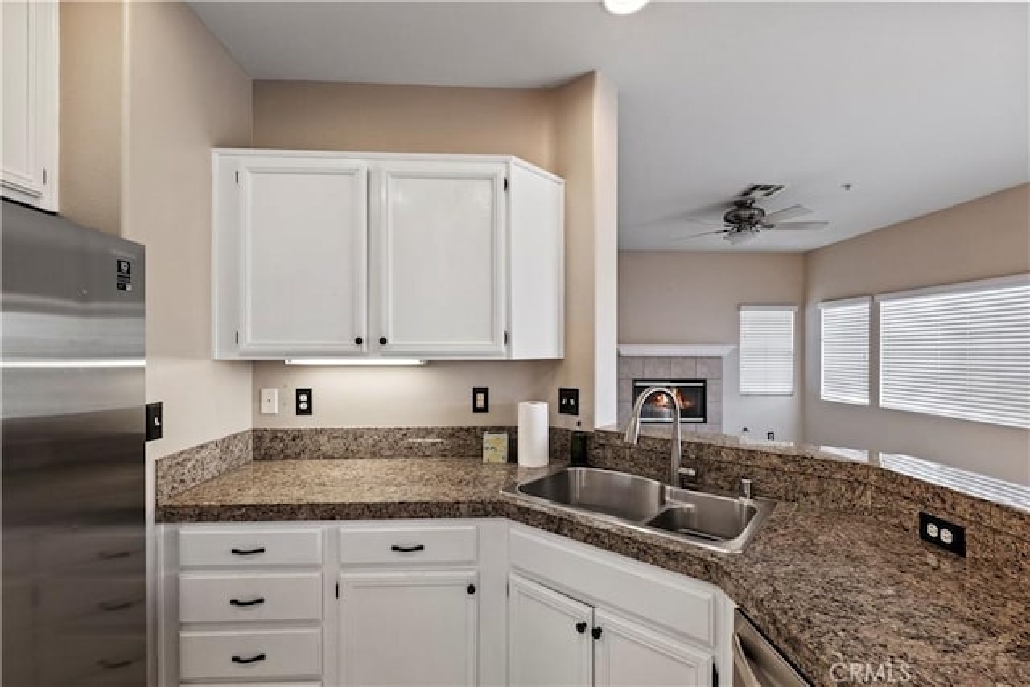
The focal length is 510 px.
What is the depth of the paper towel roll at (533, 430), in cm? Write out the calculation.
Edges: (533, 400), (533, 468)
True span ≈ 29.1 cm
Span in pixels = 468 − 400 = 68 px
Depth = focal length × true span ÷ span in pixels = 510 × 29.1 ÷ 68 = 218.2 cm
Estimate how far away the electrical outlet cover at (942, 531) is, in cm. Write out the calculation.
Edges: (918, 525), (966, 543)
True span ≈ 12.6 cm
Span in pixels = √((966 − 918)² + (543 − 525)²) = 51 px
Depth = focal length × true span ÷ span in pixels = 510 × 12.6 ÷ 51 = 126.0 cm
